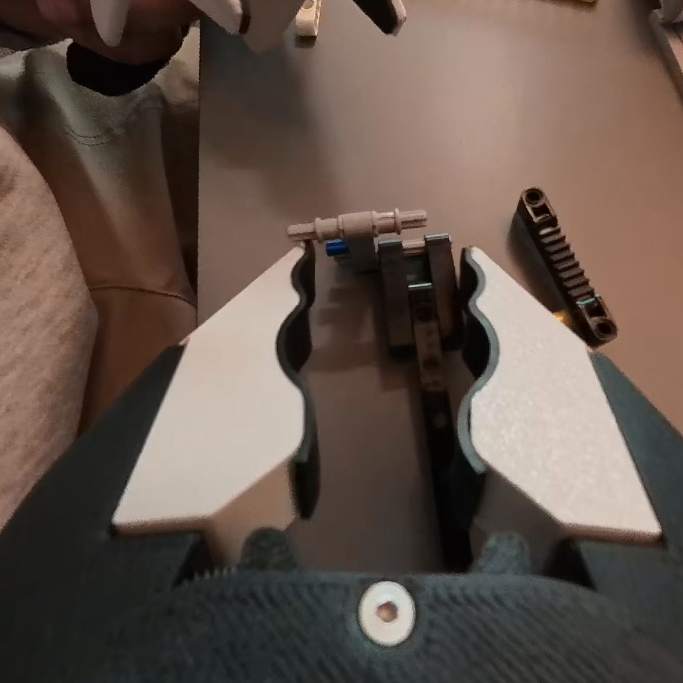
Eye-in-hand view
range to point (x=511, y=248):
16 cm.
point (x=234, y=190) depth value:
18 cm.
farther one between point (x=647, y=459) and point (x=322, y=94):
Point (x=322, y=94).
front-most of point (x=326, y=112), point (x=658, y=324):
Point (x=658, y=324).
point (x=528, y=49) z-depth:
18 cm.
